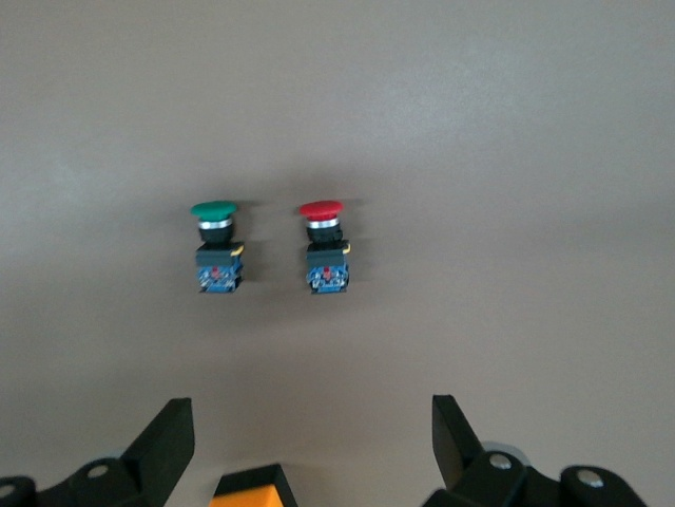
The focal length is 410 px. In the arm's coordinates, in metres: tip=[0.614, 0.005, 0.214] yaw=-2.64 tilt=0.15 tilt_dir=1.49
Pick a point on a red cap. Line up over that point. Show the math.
Red cap: pixel (322, 210)
Spot straight below the gripper: (344, 269)
Gap right in the image: about -0.019 m
Gap up in the image: about 0.051 m
Image right, in the arm's axes = (cos(yaw), sin(yaw)) = (cos(-2.64), sin(-2.64)) = (-0.877, -0.481)
Image up, in the arm's axes = (-sin(yaw), cos(yaw)) = (0.481, -0.877)
Move = gap right * image right + gap up * image up = -0.019 * (-0.877, -0.481) + 0.051 * (0.481, -0.877) = (0.041, -0.036) m
New position = tip + move = (0.614, 0.005) + (0.041, -0.036) = (0.655, -0.031) m
Length of the move = sqrt(0.041^2 + (-0.036)^2) = 0.055 m
Lined up to begin with (within 0.02 m)? 0.055 >= 0.02, so no
